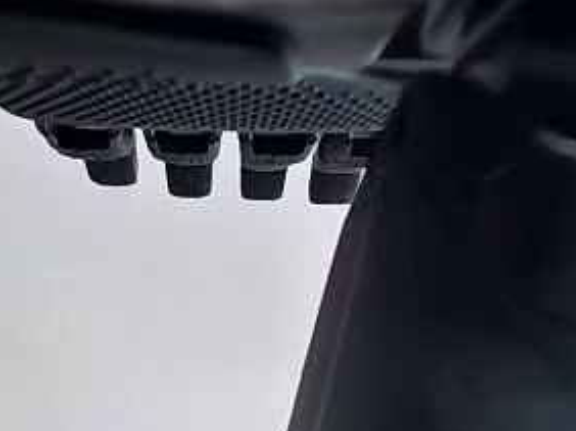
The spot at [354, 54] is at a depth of 55 mm.
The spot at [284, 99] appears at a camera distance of 73 mm.
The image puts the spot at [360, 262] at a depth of 57 mm.
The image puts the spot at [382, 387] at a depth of 50 mm.
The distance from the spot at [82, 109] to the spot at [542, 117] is 58 mm.
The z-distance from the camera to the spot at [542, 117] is 51 mm.
